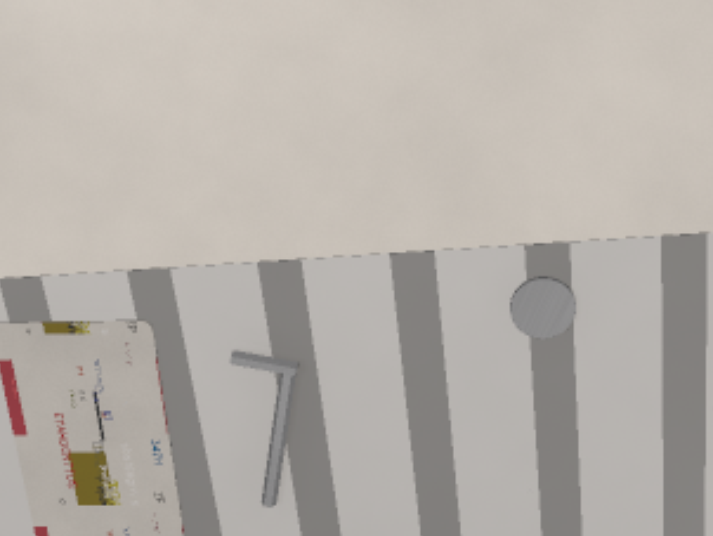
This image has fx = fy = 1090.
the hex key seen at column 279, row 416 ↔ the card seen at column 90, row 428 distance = 0.067 m
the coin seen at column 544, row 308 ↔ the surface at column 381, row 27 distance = 0.101 m
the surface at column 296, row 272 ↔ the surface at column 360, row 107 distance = 0.058 m
